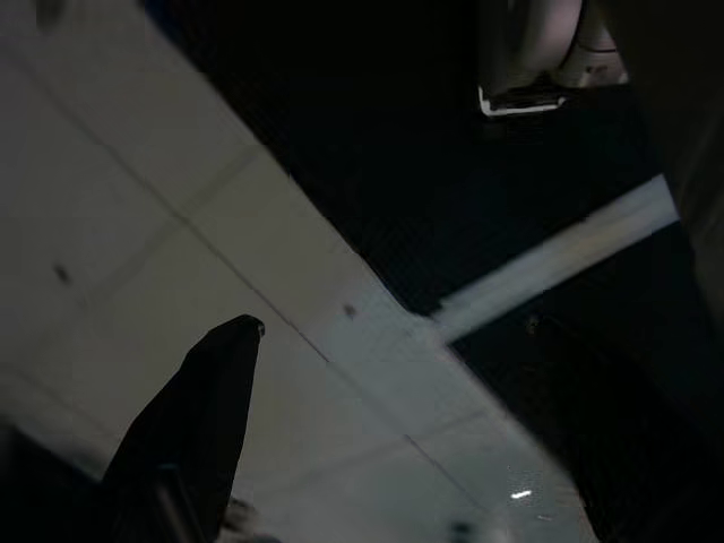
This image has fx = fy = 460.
<question>What distance separates point (108, 302) from the camera? (in millimeters)</question>
<answer>861 mm</answer>
<question>what is distance of point (528, 284) to the camera
(in millimeters)</question>
<answer>710 mm</answer>
<question>distance from point (477, 368) to point (377, 212)? (in millimeters)</question>
<answer>357 mm</answer>
<question>Report the point-to-point distance between point (544, 48) and point (108, 302). (in millimeters)</question>
<answer>837 mm</answer>
<question>I need the depth offset of point (96, 226) relative to point (634, 240), please. (in millimeters)</question>
<answer>153 mm</answer>
<question>Estimate the camera's range to point (477, 368). (in millimeters)</question>
<answer>831 mm</answer>
